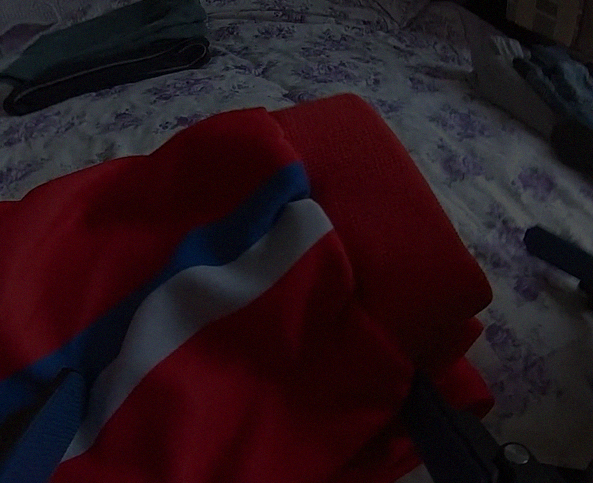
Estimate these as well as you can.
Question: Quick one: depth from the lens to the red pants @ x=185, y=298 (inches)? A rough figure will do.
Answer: 4

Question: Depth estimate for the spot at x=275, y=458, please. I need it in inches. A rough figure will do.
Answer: 3

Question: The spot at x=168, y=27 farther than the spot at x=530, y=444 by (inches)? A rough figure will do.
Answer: 10

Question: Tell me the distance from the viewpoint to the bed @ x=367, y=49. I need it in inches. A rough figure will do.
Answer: 19

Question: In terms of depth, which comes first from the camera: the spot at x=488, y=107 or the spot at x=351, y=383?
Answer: spot at x=351, y=383

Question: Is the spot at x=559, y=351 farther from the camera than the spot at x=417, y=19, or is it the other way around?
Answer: spot at x=417, y=19

